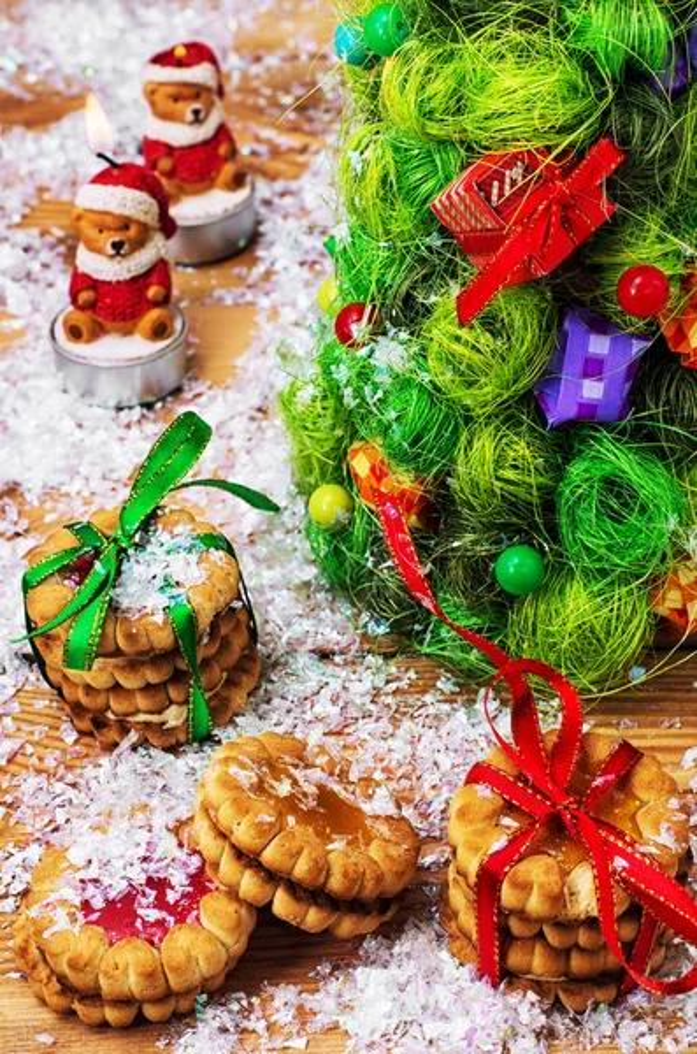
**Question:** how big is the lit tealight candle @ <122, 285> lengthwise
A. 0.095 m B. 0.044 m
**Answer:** A. 0.095 m

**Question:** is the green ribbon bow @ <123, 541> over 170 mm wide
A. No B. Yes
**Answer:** A. No

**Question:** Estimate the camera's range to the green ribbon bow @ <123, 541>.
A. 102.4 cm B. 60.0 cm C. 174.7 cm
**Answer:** B. 60.0 cm

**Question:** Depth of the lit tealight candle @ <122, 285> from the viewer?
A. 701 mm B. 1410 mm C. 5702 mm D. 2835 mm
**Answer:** A. 701 mm

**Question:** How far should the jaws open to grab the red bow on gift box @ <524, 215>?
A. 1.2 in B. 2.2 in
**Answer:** A. 1.2 in

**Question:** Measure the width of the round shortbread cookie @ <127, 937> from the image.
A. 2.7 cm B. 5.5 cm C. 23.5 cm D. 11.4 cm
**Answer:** B. 5.5 cm

